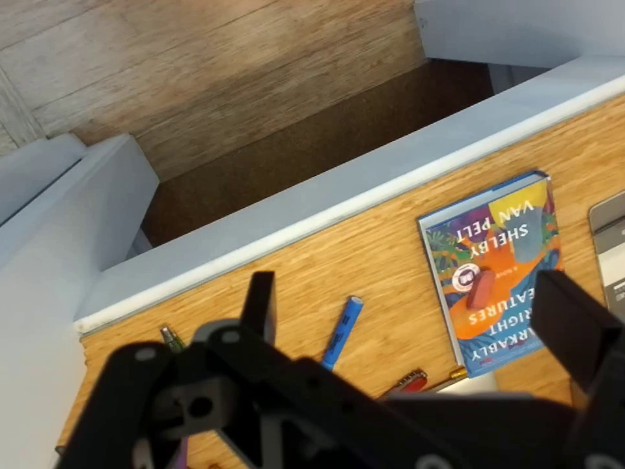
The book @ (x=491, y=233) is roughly 16.2 cm across.
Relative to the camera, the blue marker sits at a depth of 58.9 cm.
